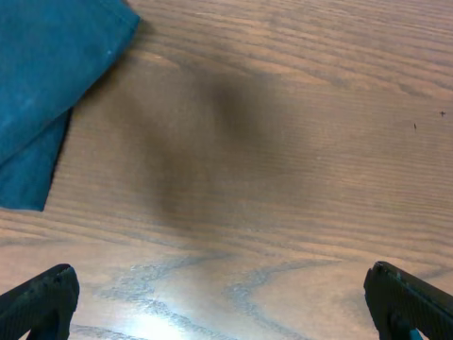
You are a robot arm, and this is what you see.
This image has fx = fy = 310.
(1) How far laterally do the gripper fingers have to travel to be aligned with the dark blue garment @ (16, 55)? Use a full sentence.
Solution: With respect to the gripper tips, the lateral displacement of the dark blue garment @ (16, 55) is 6.1 inches left.
(2) What's the approach-axis offset to the dark blue garment @ (16, 55) from the fingertips? Use a full sentence.
Solution: The approach-axis offset between the TCP and the dark blue garment @ (16, 55) is 6.8 inches.
